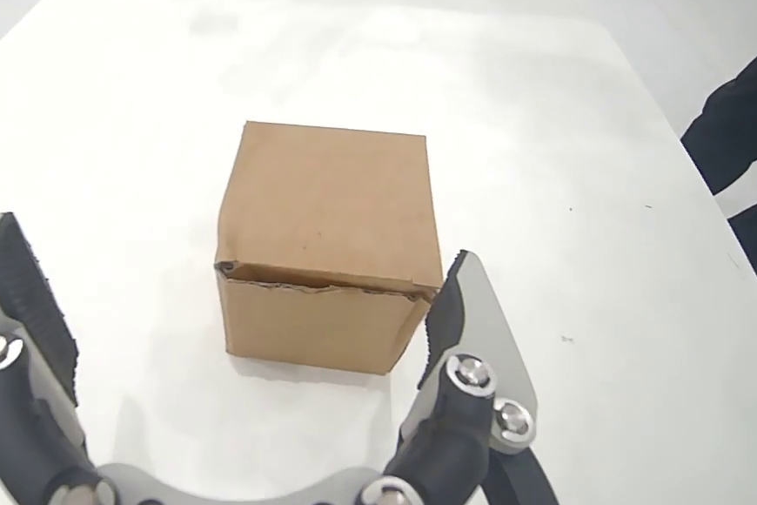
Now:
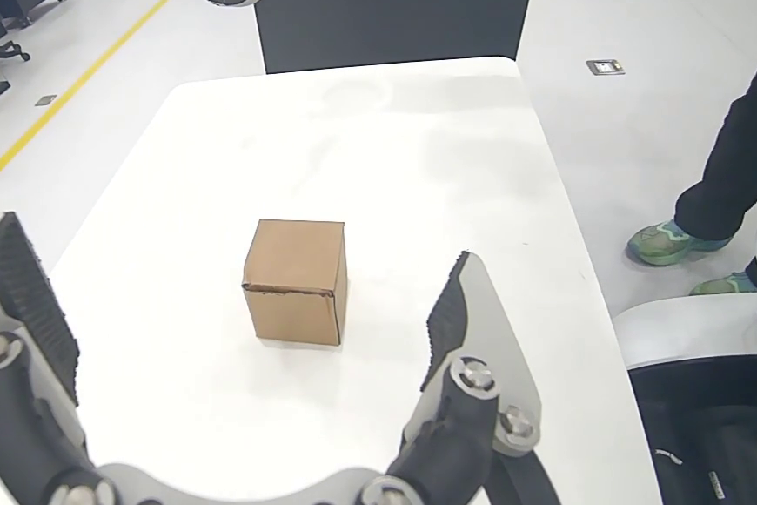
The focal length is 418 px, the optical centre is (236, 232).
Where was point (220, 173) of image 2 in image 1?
[161, 65]
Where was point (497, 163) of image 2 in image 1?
[574, 86]
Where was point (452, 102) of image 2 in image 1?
[495, 4]
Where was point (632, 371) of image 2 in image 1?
hidden
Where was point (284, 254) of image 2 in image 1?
[309, 191]
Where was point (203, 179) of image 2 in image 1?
[133, 72]
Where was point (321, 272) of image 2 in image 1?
[398, 235]
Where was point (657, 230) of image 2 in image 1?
hidden
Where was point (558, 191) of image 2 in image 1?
[663, 133]
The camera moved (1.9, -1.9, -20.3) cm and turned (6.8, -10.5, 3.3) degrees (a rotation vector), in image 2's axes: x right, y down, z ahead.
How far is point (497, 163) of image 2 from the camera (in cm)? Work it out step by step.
Same point in image 1: (574, 86)
Lens distortion: too large to triangulate
Depth ~ 49.3 cm
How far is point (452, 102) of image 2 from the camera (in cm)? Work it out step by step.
Same point in image 1: (495, 4)
Lens distortion: too large to triangulate
Depth ~ 59.4 cm
